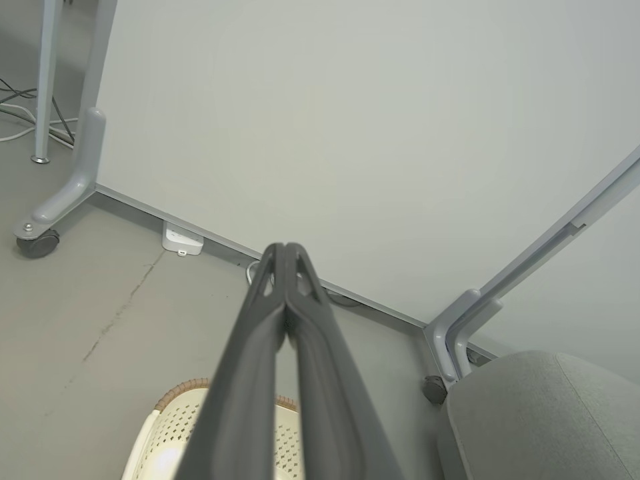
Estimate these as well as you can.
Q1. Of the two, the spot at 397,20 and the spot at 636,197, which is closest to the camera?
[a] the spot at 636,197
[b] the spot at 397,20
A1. b

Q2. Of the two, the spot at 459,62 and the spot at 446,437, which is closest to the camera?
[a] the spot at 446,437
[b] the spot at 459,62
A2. b

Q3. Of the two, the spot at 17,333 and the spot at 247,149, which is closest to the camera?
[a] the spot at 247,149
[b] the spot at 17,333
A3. b

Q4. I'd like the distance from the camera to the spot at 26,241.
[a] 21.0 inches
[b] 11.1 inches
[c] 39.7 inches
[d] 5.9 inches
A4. a

